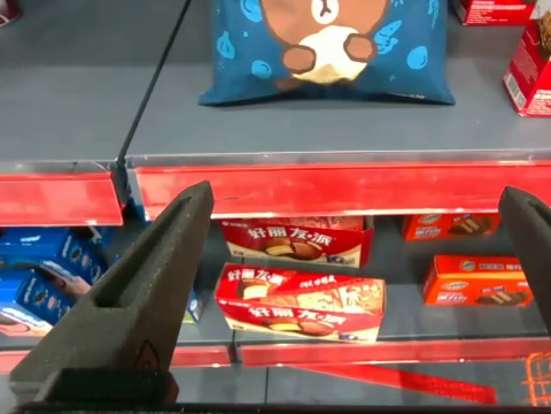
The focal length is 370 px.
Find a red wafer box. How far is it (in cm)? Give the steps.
Location: (277, 300)
Edges: (215, 294), (383, 312)
Span in the image = sqrt((383 - 215)**2 + (312 - 294)**2) = 169 px
Actual span ~ 24.6 cm
Distance from the camera = focal length * actual span / span in the image = 370 * 24.6 / 169 = 53.9 cm
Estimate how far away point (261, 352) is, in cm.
61.8
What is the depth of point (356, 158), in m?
0.27
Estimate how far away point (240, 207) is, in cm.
28.5
